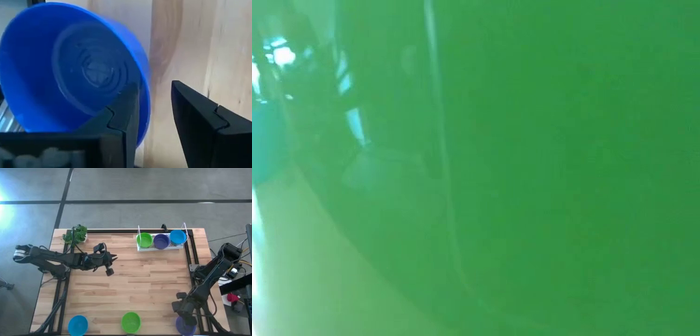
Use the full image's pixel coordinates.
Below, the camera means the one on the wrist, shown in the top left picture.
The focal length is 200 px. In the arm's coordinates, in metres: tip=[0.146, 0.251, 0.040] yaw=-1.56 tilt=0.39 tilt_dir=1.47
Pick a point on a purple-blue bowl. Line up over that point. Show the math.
Purple-blue bowl: pixel (69, 65)
Where the gripper would land: (176, 66)
Gap right in the picture ≈ -0.097 m
Gap up in the picture ≈ -0.011 m
Picture right, in the arm's axes = (cos(yaw), sin(yaw)) = (cos(-1.56), sin(-1.56)) = (0.011, -1.000)
Picture up, in the arm's axes = (-sin(yaw), cos(yaw)) = (1.000, 0.011)
Move = gap right × picture right + gap up × picture up = -0.097 × (0.011, -1.000) + (-0.011) × (1.000, 0.011) = (-0.012, 0.097) m
New position = tip + move = (0.146, 0.251) + (-0.012, 0.097) = (0.134, 0.348) m
Distance to move = √((-0.012)² + 0.097²) = 0.098 m
Already lined up (within 0.02 m)? 0.098 ≥ 0.02, so no
